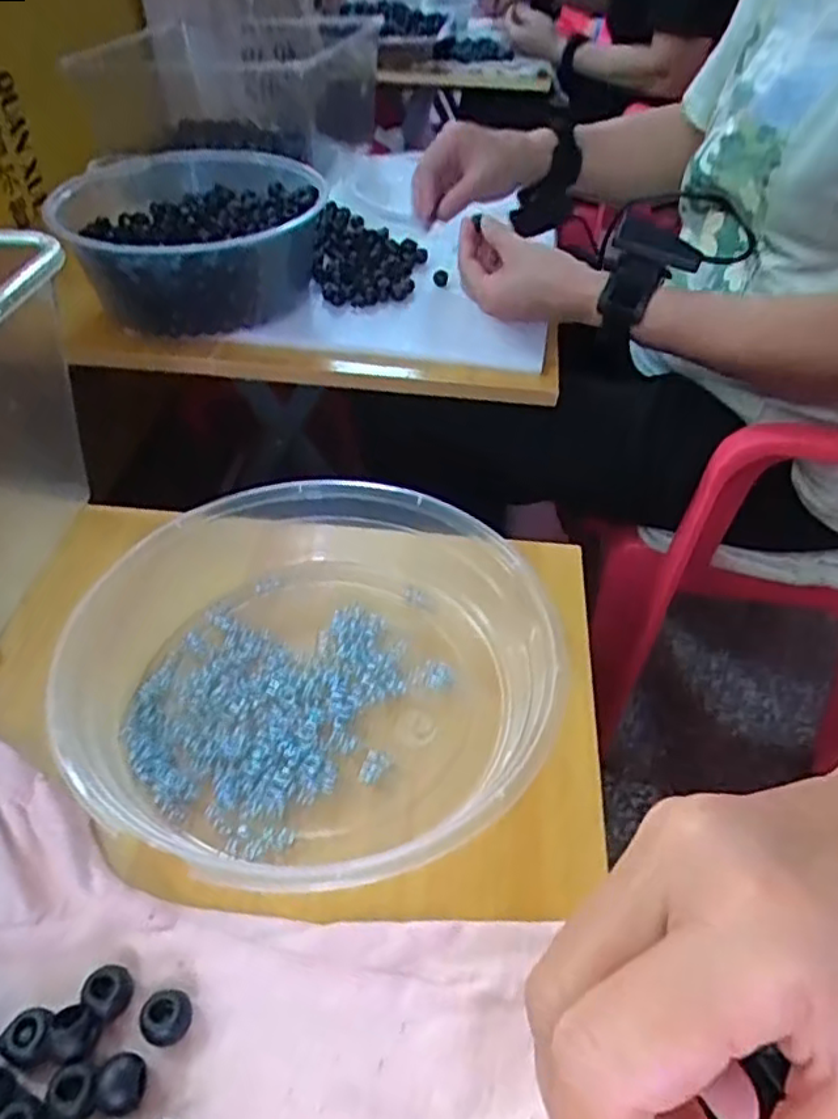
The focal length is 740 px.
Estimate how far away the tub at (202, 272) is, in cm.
67.8
